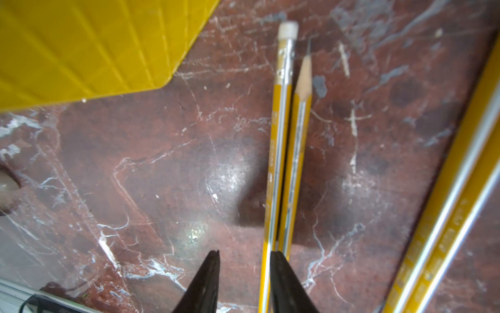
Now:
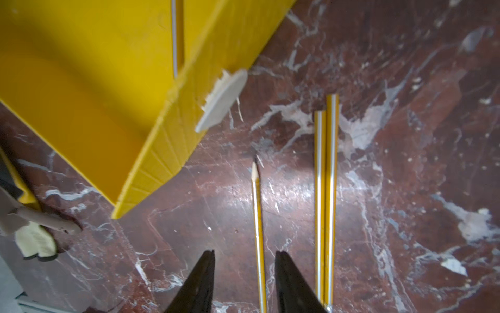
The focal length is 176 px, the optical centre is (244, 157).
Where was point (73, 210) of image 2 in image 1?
[2, 155]
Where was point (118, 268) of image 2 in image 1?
[75, 243]
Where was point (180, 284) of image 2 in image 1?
[162, 273]
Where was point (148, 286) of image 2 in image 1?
[117, 269]
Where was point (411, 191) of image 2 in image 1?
out of view
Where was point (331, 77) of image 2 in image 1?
out of view
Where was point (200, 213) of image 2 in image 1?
[201, 168]
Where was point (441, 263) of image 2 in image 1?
out of view
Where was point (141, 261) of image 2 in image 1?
[107, 237]
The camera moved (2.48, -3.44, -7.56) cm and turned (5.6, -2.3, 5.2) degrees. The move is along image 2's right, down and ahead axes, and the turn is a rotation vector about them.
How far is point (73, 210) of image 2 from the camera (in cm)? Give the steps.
In image 1: (2, 155)
Lens distortion: small
Corrected for the turn = (2, 155) rotated by (-5.6, 2.3, -5.2) degrees = (21, 193)
Disparity in x = 21 - 73 = -52 px
Pixels from centre = 21 - 244 = -223 px
Depth = (focal length × move right - pixels from centre × move ahead) / disparity = (176 × 2.48 - (-223) × (-7.56)) / (-52) = (436.48 - 1685.88) / (-52) = -1249.4 / (-52) = 24.0 cm
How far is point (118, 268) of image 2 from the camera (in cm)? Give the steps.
In image 1: (75, 243)
Lens distortion: small, but non-square pixels can throw off triangulation
Depth by eye ≈ 25.4 cm
